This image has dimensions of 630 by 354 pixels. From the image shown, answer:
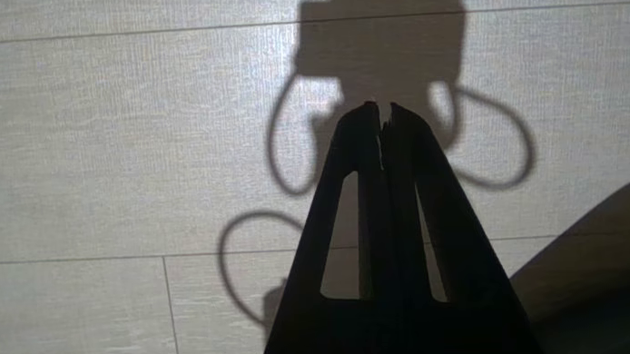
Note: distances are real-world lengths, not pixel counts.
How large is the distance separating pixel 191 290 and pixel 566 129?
357 mm

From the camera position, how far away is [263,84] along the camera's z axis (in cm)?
48.9

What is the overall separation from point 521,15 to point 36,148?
0.421 meters

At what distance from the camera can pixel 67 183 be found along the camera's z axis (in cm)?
52.5

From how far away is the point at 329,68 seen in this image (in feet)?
1.583

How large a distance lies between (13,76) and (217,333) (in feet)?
0.946

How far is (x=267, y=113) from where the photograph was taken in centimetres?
49.6

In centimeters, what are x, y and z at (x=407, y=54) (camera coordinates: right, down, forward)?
(7.5, -10.0, 47.7)

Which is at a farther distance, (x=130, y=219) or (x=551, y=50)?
(x=130, y=219)

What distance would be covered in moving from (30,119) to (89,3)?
114 mm

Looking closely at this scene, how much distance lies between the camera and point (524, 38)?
1.536ft

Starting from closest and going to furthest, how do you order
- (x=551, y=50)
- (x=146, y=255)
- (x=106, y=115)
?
1. (x=551, y=50)
2. (x=106, y=115)
3. (x=146, y=255)

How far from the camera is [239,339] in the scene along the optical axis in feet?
1.848

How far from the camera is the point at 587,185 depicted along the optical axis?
0.501 m

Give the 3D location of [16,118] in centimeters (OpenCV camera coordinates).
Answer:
(-25.4, -5.1, 50.9)

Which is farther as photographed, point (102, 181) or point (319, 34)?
point (102, 181)

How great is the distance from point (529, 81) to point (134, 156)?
0.338m

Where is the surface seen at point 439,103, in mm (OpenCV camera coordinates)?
(104, -62, 487)

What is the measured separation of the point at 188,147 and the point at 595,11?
351 millimetres

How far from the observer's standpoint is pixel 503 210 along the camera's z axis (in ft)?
1.679

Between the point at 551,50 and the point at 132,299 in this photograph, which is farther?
the point at 132,299

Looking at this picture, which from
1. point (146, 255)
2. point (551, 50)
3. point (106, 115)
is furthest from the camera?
point (146, 255)

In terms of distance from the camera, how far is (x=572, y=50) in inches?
18.48
